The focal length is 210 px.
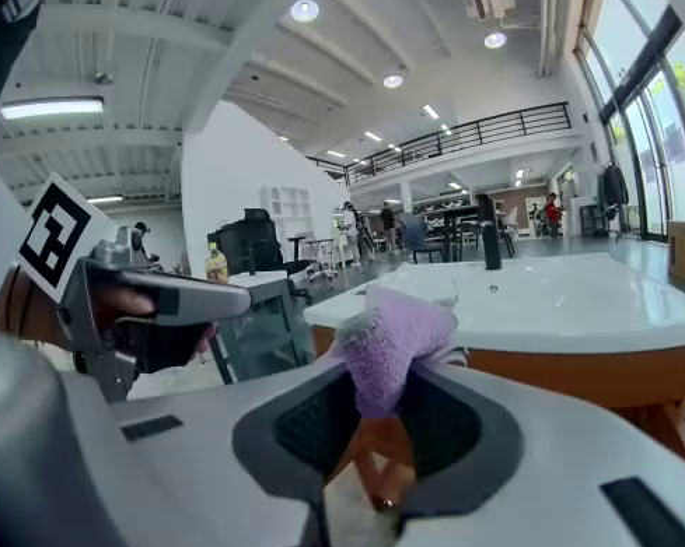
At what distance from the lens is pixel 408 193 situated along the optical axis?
614.4 cm

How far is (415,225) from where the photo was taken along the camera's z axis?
81.89 inches

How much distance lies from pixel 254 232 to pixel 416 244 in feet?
6.127

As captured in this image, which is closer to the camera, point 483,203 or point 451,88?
point 483,203

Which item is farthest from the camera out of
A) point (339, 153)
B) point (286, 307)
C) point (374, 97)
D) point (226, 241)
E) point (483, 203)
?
point (339, 153)

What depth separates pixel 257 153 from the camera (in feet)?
12.235

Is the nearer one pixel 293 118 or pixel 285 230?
pixel 285 230

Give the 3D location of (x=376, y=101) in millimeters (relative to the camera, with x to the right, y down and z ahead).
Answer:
(944, -6093, 6062)

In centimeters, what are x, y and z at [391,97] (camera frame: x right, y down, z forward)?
(143.5, -607.3, 573.4)

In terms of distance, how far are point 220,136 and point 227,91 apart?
13.922 feet

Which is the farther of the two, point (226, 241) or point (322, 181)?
point (322, 181)

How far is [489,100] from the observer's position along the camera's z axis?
12.573 feet

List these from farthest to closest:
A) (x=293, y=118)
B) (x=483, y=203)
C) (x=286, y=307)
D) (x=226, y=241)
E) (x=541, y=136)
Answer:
(x=293, y=118), (x=541, y=136), (x=226, y=241), (x=286, y=307), (x=483, y=203)

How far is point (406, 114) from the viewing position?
600.6cm

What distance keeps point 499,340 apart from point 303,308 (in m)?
2.092

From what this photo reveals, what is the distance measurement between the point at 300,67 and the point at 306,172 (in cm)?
375.4

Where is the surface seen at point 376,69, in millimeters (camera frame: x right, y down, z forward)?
(736, -6338, 4840)

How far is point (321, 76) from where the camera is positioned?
5189mm

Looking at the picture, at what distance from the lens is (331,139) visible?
783.0cm

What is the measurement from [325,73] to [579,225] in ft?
27.829

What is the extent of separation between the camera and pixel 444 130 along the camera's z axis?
5.018 meters

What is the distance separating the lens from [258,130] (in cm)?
375.7

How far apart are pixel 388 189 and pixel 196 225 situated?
565.8 centimetres
